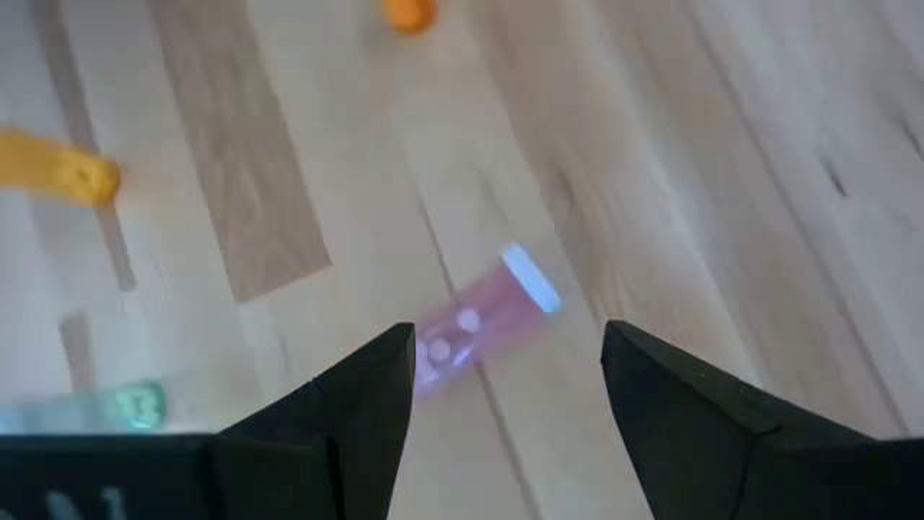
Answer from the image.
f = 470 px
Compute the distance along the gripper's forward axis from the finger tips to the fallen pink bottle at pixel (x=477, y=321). Something like 6.1 centimeters.
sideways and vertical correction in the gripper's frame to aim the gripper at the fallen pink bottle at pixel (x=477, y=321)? You'd move 0.7 centimeters left and 2.7 centimeters down.
